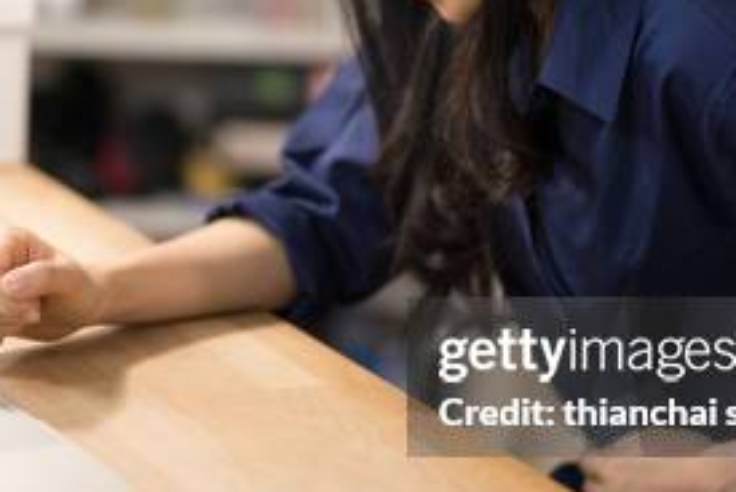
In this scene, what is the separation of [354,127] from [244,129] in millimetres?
1333

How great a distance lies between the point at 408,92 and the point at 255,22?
4.67ft

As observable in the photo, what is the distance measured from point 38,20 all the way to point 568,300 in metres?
1.52

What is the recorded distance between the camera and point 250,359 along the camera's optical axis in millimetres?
1367

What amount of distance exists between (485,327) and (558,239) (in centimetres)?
24

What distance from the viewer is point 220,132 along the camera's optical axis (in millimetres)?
3009

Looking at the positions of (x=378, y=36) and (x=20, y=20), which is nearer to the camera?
(x=378, y=36)

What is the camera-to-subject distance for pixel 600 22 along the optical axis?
138cm

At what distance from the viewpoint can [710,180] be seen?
1376 mm

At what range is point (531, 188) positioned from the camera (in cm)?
151

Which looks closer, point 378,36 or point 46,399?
point 46,399

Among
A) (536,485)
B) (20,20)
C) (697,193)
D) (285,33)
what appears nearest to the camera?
(536,485)

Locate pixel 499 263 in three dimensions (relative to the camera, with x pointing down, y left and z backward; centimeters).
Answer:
(1, -11, -162)

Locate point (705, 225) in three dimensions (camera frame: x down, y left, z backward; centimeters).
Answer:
(-1, -25, -140)

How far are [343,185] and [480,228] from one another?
14 cm

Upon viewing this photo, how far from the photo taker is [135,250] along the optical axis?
159cm

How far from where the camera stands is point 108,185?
3.00 meters

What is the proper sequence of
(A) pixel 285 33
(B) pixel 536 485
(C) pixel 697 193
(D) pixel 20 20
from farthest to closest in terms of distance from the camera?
1. (A) pixel 285 33
2. (D) pixel 20 20
3. (C) pixel 697 193
4. (B) pixel 536 485

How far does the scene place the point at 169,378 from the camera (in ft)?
4.31

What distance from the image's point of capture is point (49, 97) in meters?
3.01

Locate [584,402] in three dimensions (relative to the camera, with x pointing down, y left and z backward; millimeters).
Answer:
(133, -183, -1618)

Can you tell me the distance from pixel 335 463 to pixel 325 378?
0.56 feet

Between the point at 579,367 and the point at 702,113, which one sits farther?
the point at 579,367
